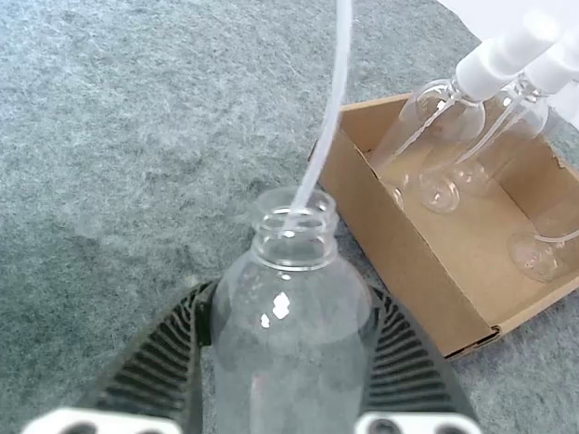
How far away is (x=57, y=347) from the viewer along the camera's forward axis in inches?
7.52

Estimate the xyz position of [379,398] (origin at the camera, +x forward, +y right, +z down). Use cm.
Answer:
(8.3, 1.8, 3.6)

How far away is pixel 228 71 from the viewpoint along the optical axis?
320 mm

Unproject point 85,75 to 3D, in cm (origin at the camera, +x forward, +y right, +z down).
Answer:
(27.9, -13.4, -9.3)

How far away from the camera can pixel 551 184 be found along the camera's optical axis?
301mm

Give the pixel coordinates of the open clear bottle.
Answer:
(289,359)

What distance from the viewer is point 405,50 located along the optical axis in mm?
408

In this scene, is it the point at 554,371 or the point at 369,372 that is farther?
the point at 554,371

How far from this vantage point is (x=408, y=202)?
11.67 inches

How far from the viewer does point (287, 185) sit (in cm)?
27.7

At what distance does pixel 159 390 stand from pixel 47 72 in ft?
0.853

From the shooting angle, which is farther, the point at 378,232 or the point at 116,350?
the point at 378,232

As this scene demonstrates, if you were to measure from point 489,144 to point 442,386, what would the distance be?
21.2cm

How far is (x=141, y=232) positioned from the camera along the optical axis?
0.759 feet

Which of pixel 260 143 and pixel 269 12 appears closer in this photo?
pixel 260 143

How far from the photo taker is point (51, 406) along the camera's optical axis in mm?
178

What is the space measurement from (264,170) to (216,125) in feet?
0.153

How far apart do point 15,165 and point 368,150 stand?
0.225m
